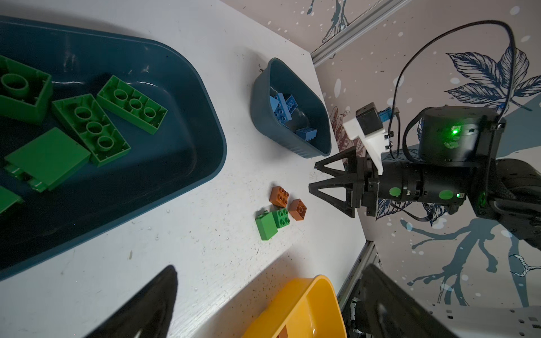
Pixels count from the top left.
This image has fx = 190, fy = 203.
With the gripper opened to 0.8 in, will the green brick at pixel (117, 97) fit between the fingers? (Y/N)
Answer: N
Compare the brown lego at pixel (297, 208) with the oblong green lego at pixel (87, 123): which one is closer to the camera?
Answer: the oblong green lego
